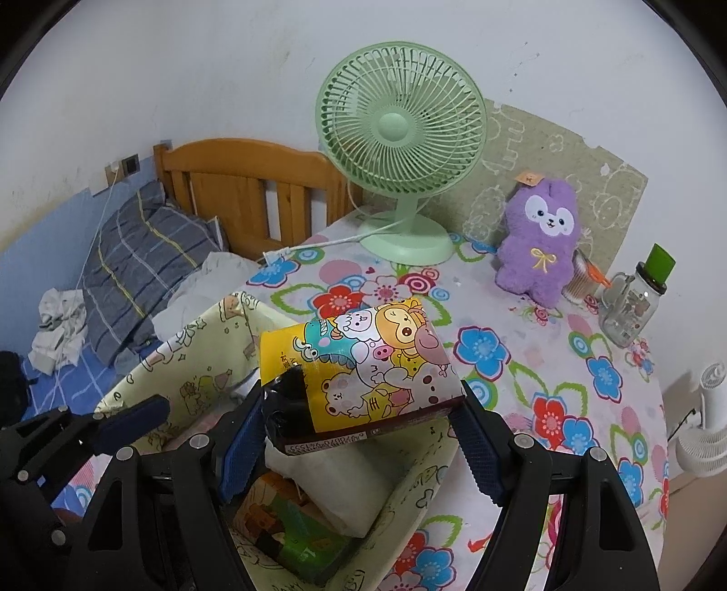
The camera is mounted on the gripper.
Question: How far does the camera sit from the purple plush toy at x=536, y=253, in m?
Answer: 0.362

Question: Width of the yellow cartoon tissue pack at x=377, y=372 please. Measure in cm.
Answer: 4.8

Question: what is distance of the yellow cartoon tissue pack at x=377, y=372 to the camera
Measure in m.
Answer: 0.100

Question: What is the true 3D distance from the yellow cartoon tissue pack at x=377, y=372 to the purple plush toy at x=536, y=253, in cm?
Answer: 38.7

